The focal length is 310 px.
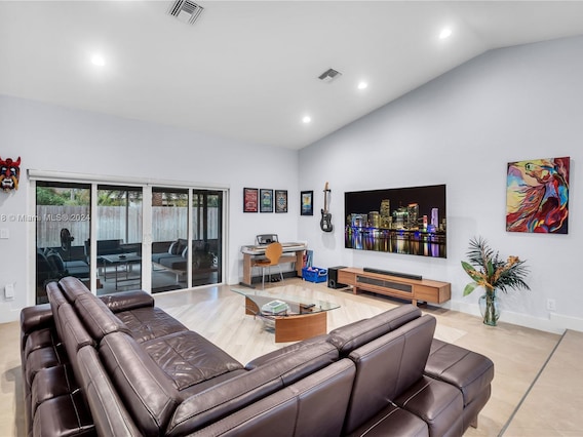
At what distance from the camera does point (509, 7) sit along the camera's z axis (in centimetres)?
331

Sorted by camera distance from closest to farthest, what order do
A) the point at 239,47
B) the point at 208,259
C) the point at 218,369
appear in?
the point at 218,369
the point at 239,47
the point at 208,259

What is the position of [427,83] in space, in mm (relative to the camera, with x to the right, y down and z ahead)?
(2120, -2105, 4830)

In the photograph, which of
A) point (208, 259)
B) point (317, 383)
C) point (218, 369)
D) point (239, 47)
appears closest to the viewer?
point (317, 383)

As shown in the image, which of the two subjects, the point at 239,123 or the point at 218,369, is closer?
the point at 218,369

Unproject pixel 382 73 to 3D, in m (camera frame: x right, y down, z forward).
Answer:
(1.29, -2.06, 4.39)

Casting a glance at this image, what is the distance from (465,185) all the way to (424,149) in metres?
0.86

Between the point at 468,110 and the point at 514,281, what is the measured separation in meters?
2.40

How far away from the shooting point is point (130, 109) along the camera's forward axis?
4500 millimetres

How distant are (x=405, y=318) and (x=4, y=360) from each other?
3.63 meters

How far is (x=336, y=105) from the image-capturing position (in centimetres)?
513

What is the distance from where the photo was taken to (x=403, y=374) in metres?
1.64

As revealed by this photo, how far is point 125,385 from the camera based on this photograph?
109 centimetres

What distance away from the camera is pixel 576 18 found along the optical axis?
10.9 ft

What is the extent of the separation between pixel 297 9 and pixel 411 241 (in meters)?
3.61

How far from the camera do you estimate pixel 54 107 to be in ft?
13.7

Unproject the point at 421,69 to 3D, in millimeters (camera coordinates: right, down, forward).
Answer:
(1859, -2140, 4436)

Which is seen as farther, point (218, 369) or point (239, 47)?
point (239, 47)

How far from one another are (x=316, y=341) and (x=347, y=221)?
4.34 meters

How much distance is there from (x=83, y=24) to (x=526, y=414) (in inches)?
192

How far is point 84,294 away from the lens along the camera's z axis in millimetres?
2094

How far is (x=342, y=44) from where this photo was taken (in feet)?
12.0

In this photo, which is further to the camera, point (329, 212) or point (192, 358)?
point (329, 212)
